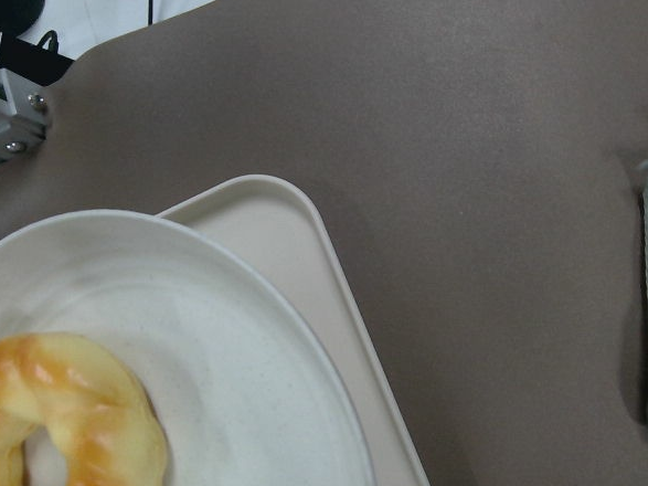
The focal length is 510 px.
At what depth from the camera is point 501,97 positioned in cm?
22.6

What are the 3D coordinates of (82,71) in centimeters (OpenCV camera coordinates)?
(-13.1, -9.3, 27.9)

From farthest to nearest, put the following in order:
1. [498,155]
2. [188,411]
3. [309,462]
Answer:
[498,155] → [188,411] → [309,462]

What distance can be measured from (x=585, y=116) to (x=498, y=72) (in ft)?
0.14

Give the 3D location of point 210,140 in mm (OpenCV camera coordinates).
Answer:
(-57, -51, 257)

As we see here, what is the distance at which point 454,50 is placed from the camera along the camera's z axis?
23.3 centimetres

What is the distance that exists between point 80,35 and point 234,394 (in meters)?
0.34

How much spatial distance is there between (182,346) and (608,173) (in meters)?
0.19

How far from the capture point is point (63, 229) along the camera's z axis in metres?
0.19

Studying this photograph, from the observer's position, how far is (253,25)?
25.8 centimetres

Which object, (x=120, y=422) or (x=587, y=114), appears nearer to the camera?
(x=120, y=422)

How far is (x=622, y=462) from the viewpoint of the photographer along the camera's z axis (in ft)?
0.66

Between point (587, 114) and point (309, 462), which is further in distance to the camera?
point (587, 114)

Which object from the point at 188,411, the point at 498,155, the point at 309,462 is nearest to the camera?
the point at 309,462

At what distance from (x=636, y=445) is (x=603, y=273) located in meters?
0.07

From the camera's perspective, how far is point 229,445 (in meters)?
0.19

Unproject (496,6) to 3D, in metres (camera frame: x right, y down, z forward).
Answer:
(0.078, -0.107, 0.230)

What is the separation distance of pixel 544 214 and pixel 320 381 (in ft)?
0.39

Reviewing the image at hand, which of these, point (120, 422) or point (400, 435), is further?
point (400, 435)

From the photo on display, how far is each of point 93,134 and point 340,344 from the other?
172 millimetres

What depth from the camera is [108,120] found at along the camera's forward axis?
10.70 inches

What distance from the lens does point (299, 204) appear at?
237 millimetres

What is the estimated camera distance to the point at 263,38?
25.6cm
